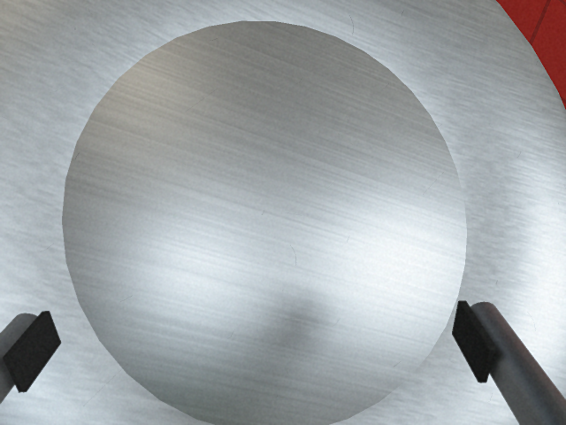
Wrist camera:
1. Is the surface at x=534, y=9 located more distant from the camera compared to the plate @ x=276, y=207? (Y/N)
Y.
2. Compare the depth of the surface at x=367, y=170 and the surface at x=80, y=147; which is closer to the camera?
In this photo, of the surface at x=367, y=170 and the surface at x=80, y=147, the one closer to the camera is the surface at x=80, y=147.
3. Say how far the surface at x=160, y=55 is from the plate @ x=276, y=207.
distance from the surface at x=160, y=55 to the plate @ x=276, y=207 is roughly 6.5 cm
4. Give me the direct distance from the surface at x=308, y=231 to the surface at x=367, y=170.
Straight-line distance, the surface at x=308, y=231 to the surface at x=367, y=170: 3.3 cm.
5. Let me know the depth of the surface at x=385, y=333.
The camera is separated from the surface at x=385, y=333 by 13.6 cm.
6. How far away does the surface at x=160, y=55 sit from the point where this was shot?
The surface at x=160, y=55 is at a depth of 13.2 cm.
